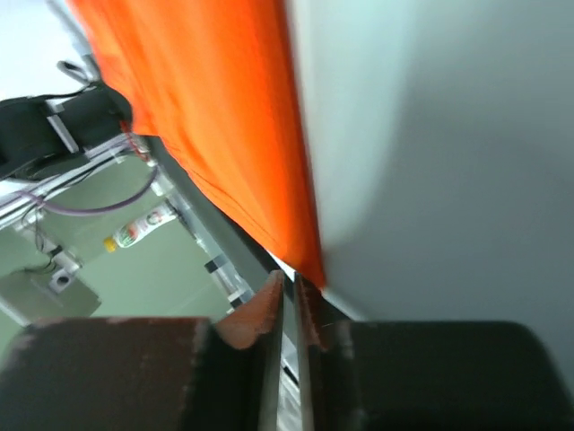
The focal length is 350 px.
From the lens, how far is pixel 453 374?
0.121 ft

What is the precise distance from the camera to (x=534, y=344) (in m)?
0.04

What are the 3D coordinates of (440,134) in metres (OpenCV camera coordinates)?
(0.029, -0.015, 0.062)

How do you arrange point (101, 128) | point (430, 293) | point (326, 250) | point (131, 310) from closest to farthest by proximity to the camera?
1. point (430, 293)
2. point (326, 250)
3. point (101, 128)
4. point (131, 310)

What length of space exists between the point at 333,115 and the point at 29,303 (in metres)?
0.95

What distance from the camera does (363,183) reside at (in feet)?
0.30

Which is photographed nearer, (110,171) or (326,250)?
(326,250)

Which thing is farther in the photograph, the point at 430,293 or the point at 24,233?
the point at 24,233

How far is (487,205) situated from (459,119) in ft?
0.06

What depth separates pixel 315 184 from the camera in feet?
0.38

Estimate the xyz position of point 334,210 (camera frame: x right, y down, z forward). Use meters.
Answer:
(0.017, -0.002, 0.114)

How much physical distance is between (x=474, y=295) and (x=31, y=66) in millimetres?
784

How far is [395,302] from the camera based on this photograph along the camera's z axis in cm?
11.4

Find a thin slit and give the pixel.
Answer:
(288, 283)

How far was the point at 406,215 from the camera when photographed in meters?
0.08

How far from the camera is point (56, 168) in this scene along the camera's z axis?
16.19 inches

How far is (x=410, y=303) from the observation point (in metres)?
0.11
